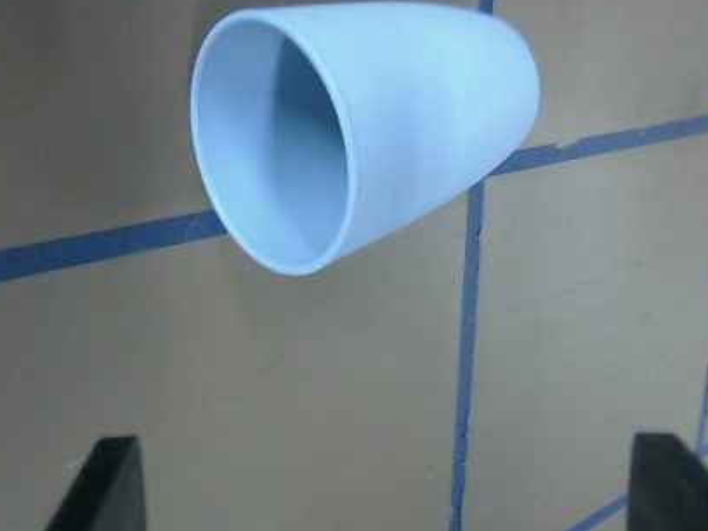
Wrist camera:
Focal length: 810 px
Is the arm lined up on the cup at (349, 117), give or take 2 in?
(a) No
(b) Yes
(a) No
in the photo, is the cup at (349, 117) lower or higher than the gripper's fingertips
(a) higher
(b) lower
(a) higher
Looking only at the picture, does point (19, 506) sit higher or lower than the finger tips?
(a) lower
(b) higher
(a) lower
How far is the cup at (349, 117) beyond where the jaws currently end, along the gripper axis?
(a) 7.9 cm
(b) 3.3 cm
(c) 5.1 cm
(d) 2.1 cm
(a) 7.9 cm
